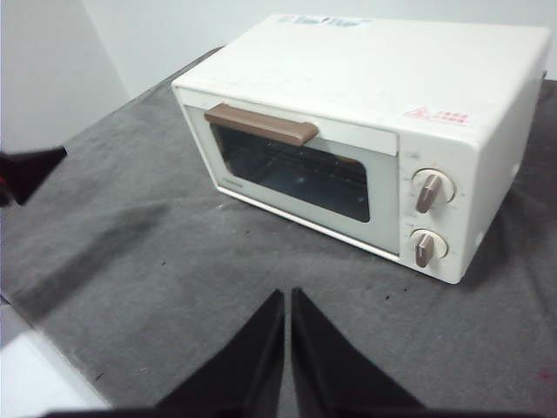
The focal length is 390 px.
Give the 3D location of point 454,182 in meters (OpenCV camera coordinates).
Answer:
(0.137, -0.021, 0.320)

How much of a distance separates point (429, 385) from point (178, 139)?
61.5 centimetres

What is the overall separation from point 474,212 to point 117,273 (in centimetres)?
45.6

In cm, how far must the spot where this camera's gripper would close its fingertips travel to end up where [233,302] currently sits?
36.8

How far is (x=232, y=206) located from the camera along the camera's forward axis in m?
0.601

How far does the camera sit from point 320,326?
9.6 centimetres

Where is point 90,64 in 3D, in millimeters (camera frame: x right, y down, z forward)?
(-730, -534, 1474)

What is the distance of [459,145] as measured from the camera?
0.975 feet

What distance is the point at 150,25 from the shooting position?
124.5 centimetres

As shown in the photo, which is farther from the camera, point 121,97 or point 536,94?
point 121,97

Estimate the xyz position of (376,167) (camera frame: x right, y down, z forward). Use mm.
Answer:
(85, -37, 366)

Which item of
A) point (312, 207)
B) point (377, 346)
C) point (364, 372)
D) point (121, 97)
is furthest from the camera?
point (121, 97)

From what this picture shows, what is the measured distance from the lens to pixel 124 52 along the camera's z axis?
1432 mm

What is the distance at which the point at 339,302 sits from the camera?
1.466 feet

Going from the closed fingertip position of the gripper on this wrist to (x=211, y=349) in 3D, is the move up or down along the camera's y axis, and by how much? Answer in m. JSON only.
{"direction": "down", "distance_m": 0.128}

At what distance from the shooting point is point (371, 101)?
1.172ft

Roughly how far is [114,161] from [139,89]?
0.895 metres

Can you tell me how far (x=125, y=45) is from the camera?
1.403m

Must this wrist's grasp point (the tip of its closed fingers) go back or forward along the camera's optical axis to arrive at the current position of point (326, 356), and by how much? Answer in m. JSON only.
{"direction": "back", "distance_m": 0.042}

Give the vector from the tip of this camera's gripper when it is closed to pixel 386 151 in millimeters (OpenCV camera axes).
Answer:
(88, -79, 220)

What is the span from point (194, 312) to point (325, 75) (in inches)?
12.33

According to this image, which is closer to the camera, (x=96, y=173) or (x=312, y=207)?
(x=312, y=207)

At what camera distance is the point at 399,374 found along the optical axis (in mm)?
379

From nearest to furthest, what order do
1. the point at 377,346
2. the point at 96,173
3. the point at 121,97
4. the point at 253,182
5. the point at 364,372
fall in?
the point at 364,372 → the point at 377,346 → the point at 253,182 → the point at 96,173 → the point at 121,97

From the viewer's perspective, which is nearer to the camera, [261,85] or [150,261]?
[261,85]

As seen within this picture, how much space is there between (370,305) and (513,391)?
0.491 ft

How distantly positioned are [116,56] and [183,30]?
0.456 m
